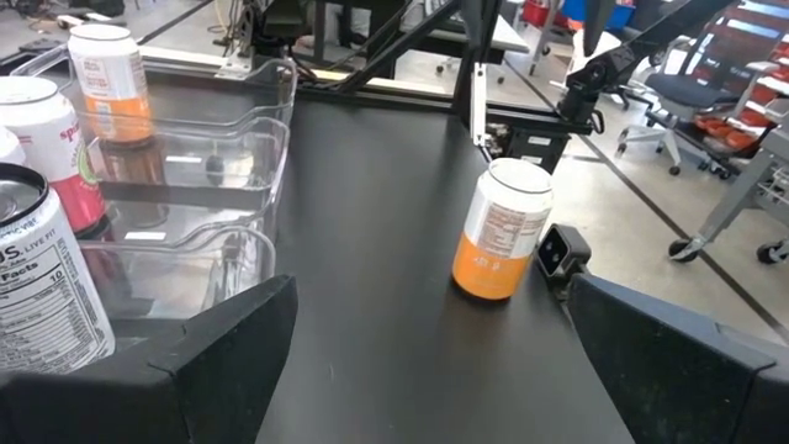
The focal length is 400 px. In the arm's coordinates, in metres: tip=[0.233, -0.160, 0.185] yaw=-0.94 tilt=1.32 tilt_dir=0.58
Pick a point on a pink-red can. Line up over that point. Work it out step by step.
Pink-red can: at (37, 111)
Spot straight below the gripper: below the picture
Error right in the picture ~ -0.268 m
Error up in the picture ~ 0.209 m
Picture right, in the arm's axes = (cos(yaw), sin(yaw)) = (cos(-0.94), sin(-0.94)) = (0.590, -0.808)
Picture up, in the arm's axes = (-sin(yaw), cos(yaw)) = (0.808, 0.590)
Move = error right * picture right + error up * picture up = -0.268 * (0.590, -0.808) + 0.209 * (0.808, 0.590) = (0.011, 0.340) m
Goal = tip + move = (0.233, -0.160) + (0.011, 0.340) = (0.244, 0.180) m
Length of the move = sqrt(0.011**2 + 0.340**2) = 0.340 m
Lined up to begin with (within 0.02 m)? 0.340 >= 0.02, so no
